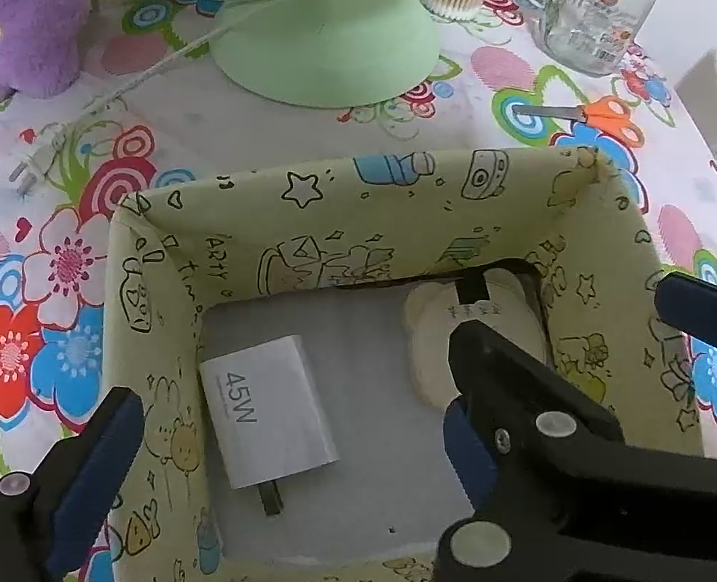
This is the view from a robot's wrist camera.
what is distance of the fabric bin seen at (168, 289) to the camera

6.1 inches

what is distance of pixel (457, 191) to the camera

6.2 inches

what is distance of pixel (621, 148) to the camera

11.8 inches

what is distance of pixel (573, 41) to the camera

11.9 inches

